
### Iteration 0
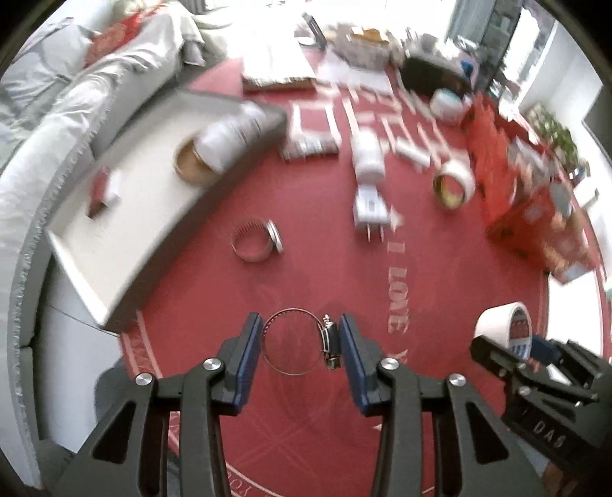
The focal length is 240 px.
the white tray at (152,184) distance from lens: 21.8 centimeters
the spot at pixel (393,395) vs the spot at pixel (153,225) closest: the spot at pixel (393,395)
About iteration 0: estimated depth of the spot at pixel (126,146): 23.4 centimeters

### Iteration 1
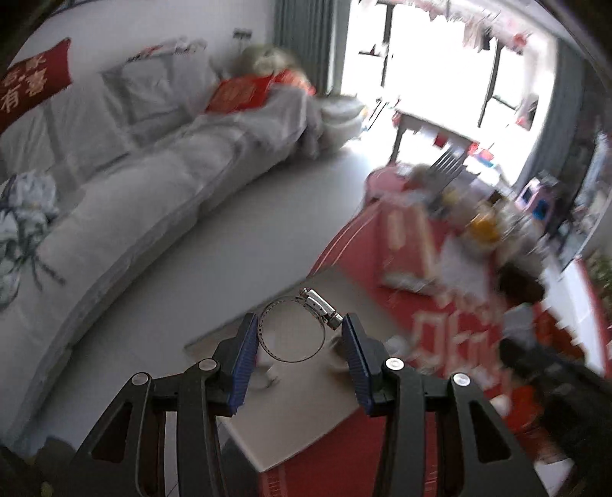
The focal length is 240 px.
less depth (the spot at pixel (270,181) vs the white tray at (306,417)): the white tray at (306,417)
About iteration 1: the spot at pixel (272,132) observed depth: 106.7 centimeters
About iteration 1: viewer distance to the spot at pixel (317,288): 40.5 centimeters
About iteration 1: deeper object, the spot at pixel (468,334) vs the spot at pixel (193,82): the spot at pixel (193,82)
